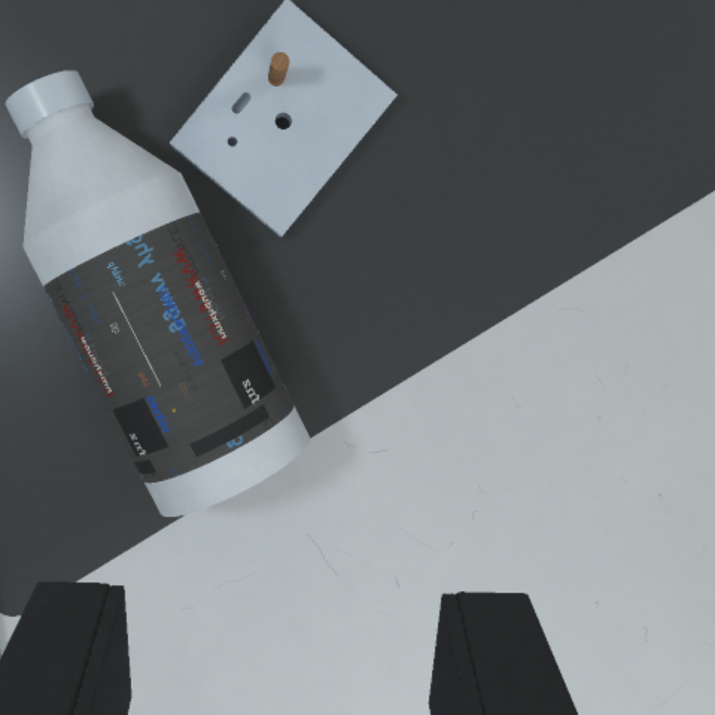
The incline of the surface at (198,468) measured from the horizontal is 14°.
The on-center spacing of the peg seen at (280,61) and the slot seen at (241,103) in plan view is 18 mm.
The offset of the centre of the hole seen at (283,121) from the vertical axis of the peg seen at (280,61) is 18 mm.
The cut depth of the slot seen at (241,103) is 5 mm.
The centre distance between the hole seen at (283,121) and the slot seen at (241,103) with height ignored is 19 mm.
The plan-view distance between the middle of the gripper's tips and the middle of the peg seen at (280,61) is 121 mm.
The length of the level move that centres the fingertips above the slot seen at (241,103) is 110 mm.
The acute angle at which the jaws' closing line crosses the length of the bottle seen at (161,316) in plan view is 63°.
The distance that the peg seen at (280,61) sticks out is 30 mm.
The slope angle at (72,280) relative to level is 34°.
